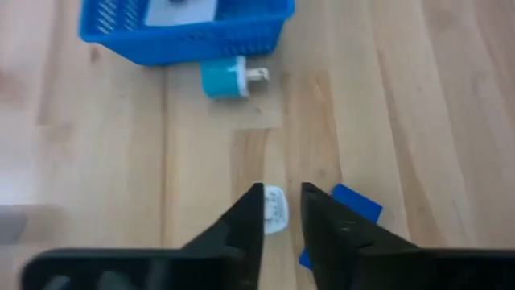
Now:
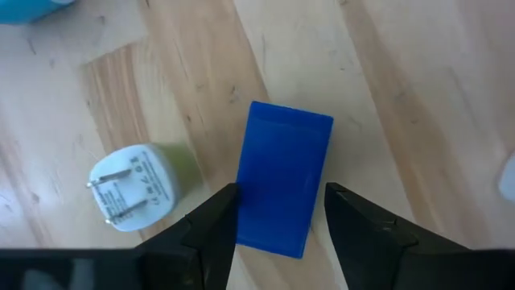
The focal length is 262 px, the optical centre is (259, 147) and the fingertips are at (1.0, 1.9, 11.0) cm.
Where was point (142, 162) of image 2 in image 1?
[276, 196]
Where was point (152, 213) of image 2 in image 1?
[272, 227]
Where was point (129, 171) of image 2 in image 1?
[267, 199]
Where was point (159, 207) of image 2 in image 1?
[277, 224]
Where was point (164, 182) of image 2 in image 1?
[285, 210]
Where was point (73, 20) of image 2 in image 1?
[240, 106]
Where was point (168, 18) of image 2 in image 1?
[296, 122]
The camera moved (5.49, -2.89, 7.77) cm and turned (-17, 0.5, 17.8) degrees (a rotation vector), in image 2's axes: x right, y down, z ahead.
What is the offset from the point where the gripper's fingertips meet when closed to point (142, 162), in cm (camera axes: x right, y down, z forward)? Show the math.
In image 1: (276, 196)
Lens distortion: small
Without the rotation = (276, 196) rotated by (17, -0.5, -17.8) degrees = (276, 112)
Disparity in x = 276 − 142 = 134 px
Pixels from centre = 276 − 259 = 17 px
Depth = (focal length × move right − pixels from centre × move ahead) / disparity = (262 × 5.49 − 17 × 7.77) / 134 = (1438.38 − 132.09) / 134 = 1306.29 / 134 = 9.7 cm
Right of the camera = (x − centre x) × depth / focal length = (142 − 259) × 9.7 / 262 = -4.3 cm
Down from the camera = (y − centre y) × depth / focal length = (162 − 147) × 9.7 / 262 = 0.6 cm
Offset = (right, down, depth) − fingertips = (-4.3, 0.6, 9.7) − (1.0, 1.9, 11.0) = (-5.3, -1.3, -1.3) cm
Between the fingers? no
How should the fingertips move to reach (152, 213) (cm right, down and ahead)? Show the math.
In image 1: (272, 227)
Lens distortion: small
Without the rotation = (272, 227) rotated by (17, -0.5, -17.8) degrees = (280, 141)
Disparity in x = 280 − 152 = 128 px
Pixels from centre = 280 − 259 = 21 px
Depth = (focal length × move right − pixels from centre × move ahead) / disparity = (262 × 5.49 − 21 × 7.77) / 128 = (1438.38 − 163.17) / 128 = 1275.21 / 128 = 10.0 cm
Right of the camera = (x − centre x) × depth / focal length = (152 − 259) × 10.0 / 262 = -4.1 cm
Down from the camera = (y − centre y) × depth / focal length = (213 − 147) × 10.0 / 262 = 2.5 cm
Offset = (right, down, depth) − fingertips = (-4.1, 2.5, 10.0) − (1.0, 1.9, 11.0) = (-5.1, 0.6, -1.0) cm
Between the fingers? no
